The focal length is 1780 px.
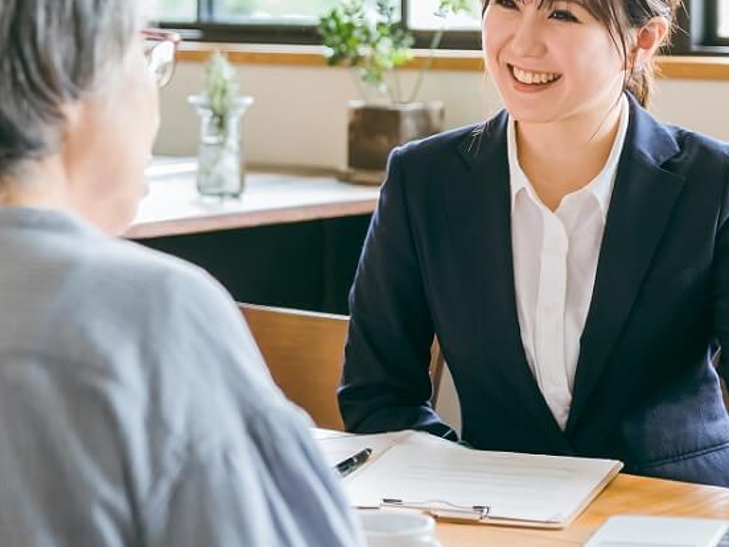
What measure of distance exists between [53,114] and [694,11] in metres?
2.67

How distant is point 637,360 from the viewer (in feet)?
6.96

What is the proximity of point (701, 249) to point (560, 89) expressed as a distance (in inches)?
10.0

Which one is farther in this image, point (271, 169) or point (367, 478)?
point (271, 169)

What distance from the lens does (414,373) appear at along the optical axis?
222 centimetres

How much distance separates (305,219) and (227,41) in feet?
3.19

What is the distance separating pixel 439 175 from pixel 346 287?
61.2 inches

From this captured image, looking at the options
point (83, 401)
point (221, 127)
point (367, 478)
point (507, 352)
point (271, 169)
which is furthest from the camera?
point (271, 169)

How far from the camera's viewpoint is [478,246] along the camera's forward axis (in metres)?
2.17

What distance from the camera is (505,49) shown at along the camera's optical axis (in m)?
2.21

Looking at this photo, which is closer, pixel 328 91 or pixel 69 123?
pixel 69 123

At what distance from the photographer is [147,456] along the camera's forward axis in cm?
98

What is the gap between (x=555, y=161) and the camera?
2.20 metres

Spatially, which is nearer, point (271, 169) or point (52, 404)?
point (52, 404)

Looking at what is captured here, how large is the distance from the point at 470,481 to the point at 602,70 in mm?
616

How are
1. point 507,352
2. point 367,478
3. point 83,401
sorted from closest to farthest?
point 83,401, point 367,478, point 507,352

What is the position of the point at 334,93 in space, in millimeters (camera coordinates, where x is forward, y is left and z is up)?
(4059, 68, 410)

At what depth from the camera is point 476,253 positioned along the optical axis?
217 centimetres

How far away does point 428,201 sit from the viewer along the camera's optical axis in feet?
7.27

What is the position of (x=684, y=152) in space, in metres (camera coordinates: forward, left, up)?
(2.18, -0.38, 0.15)

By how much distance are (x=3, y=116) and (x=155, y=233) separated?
6.72 feet

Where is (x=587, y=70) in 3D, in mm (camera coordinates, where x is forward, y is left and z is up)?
(2170, -267, 244)

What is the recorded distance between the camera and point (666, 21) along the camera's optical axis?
2.27 metres
